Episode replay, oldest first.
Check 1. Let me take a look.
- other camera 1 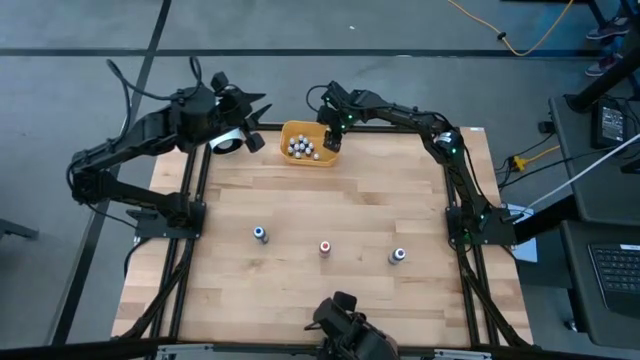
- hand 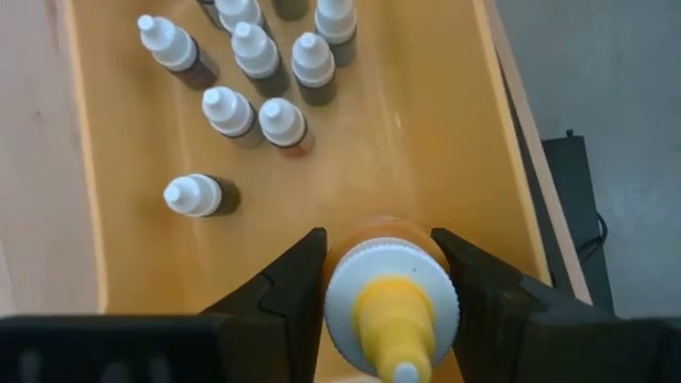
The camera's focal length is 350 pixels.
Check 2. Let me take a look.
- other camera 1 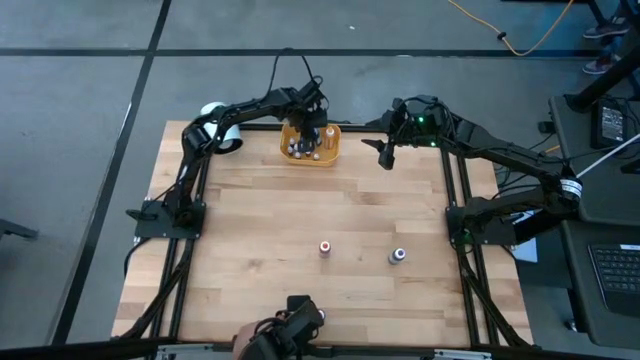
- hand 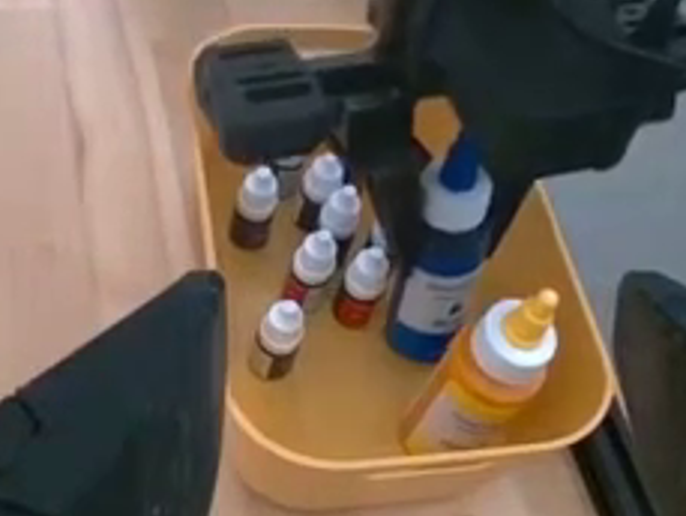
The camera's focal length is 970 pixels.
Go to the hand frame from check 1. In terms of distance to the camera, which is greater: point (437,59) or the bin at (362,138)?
the bin at (362,138)
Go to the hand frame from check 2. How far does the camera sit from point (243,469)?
around 0.376 m
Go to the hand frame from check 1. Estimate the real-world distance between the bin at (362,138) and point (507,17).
around 1.080 m
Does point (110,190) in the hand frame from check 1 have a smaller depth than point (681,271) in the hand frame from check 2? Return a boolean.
true
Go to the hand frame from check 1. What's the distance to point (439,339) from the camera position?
around 0.068 m
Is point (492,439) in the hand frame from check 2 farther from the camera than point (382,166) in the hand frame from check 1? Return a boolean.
true
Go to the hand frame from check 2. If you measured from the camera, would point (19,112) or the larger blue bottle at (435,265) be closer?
the larger blue bottle at (435,265)
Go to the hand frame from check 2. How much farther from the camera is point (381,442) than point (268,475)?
around 0.064 m
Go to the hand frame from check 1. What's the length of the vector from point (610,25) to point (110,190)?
around 1.328 m
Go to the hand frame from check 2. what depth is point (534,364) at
around 0.345 m
